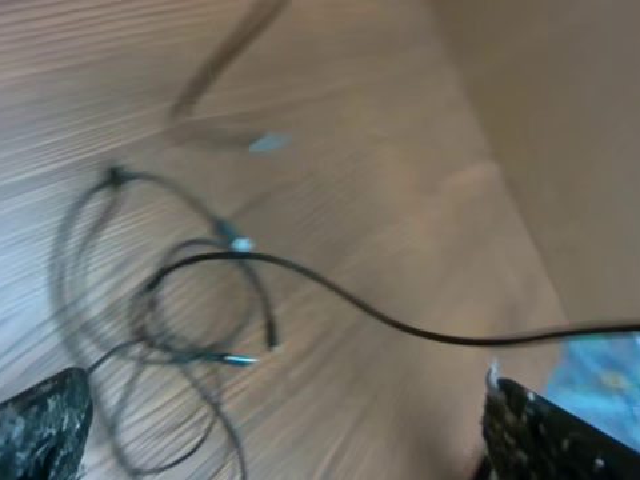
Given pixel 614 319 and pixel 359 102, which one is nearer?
pixel 359 102

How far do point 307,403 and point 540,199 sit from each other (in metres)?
0.683

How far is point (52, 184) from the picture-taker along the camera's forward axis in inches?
13.71

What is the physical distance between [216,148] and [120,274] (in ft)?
0.566

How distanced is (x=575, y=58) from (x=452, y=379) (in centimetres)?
58.8

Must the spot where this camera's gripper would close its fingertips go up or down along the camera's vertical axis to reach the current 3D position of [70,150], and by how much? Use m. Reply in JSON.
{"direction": "up", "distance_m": 0.112}

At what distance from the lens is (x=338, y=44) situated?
649 millimetres

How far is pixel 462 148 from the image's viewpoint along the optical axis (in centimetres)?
82.7

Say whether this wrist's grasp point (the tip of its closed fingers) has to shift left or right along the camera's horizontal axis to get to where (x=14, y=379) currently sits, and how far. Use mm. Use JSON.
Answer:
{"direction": "left", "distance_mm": 217}

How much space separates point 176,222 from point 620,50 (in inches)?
29.96

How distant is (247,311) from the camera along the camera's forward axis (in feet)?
1.458

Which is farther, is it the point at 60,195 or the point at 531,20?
the point at 531,20

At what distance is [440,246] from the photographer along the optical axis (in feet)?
2.315

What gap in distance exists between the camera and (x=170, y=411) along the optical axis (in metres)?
0.370

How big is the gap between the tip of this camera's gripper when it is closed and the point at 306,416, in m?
0.399

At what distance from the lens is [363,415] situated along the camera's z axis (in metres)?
0.517

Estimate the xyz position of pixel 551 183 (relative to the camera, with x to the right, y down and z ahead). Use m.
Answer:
(0.454, -0.111, 0.877)

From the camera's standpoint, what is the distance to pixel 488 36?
2.761 ft

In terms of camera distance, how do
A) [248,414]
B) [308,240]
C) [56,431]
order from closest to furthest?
[56,431] → [248,414] → [308,240]

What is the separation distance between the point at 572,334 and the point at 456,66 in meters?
0.623

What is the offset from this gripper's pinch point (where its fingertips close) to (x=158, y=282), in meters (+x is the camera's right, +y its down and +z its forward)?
(-0.142, 0.005, 0.294)

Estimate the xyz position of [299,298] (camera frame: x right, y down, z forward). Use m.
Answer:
(-0.024, 0.066, 0.493)

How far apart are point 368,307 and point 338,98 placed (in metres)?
0.297

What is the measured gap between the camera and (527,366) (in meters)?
0.803

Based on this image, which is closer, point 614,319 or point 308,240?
point 308,240

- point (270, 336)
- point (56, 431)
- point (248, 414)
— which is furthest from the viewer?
point (270, 336)

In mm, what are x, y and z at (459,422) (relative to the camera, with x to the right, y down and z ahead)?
(200, 263, 634)
